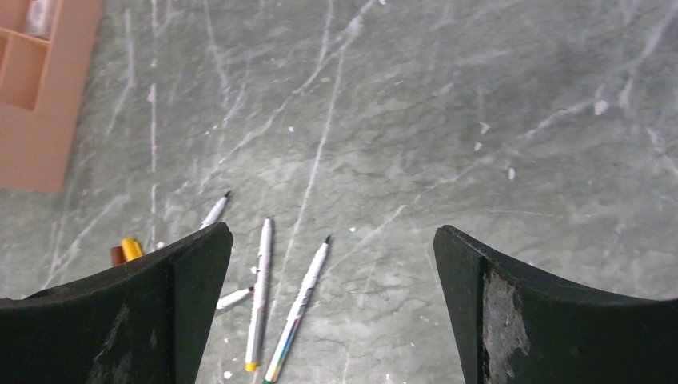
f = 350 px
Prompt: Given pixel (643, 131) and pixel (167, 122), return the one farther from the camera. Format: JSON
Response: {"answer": "pixel (167, 122)"}

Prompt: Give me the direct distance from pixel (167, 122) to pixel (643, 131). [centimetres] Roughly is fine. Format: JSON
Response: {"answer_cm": 41}

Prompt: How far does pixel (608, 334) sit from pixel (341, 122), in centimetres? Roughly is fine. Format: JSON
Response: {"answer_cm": 27}

